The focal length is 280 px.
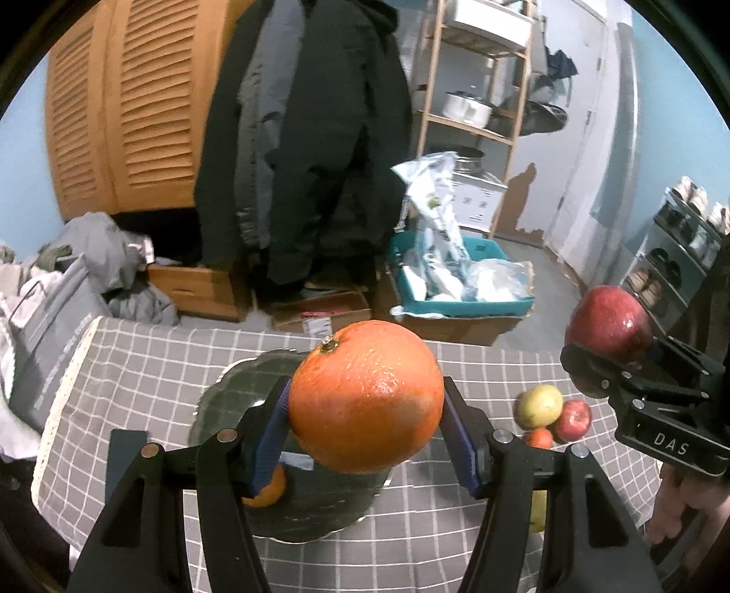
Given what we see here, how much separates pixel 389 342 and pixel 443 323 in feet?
1.799

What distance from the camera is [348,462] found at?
8.5 cm

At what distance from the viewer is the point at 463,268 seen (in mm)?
639

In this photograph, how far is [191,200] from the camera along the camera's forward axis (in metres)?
0.588

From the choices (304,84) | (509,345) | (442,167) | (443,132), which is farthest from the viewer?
(509,345)

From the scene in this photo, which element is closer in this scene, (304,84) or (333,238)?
(304,84)

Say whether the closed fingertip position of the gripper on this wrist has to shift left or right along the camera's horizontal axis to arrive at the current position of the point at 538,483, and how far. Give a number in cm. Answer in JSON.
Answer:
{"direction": "right", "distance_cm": 4.9}

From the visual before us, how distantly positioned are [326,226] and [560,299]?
4.558ft

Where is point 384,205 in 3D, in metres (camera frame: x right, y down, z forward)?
(0.048, -0.228, 0.598)

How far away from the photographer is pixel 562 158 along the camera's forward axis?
1290 mm

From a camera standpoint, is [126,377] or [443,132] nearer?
[126,377]

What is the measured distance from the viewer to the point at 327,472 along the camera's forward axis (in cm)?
29.7

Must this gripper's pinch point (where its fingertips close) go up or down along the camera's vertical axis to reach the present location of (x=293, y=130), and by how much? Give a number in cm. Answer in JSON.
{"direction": "up", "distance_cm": 35.9}

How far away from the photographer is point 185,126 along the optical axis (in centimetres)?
45.4

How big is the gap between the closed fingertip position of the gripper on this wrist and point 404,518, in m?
0.229

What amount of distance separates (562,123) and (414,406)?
0.993 metres

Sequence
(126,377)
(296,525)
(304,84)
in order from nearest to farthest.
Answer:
(296,525)
(126,377)
(304,84)

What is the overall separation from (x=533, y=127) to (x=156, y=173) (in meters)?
1.139

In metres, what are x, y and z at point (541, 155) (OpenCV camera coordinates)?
(1.121, -0.961, 1.304)

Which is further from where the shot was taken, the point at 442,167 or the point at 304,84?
the point at 442,167

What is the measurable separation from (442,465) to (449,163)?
24.90 inches

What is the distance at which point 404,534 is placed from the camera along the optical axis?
0.742 ft

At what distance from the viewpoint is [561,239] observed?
5.223 ft

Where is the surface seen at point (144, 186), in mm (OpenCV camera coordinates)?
(-598, -333, 538)

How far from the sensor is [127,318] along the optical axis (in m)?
0.599

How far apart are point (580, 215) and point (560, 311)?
2.548ft

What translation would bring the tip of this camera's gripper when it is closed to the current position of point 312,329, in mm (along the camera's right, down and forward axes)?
(-138, 23, 628)
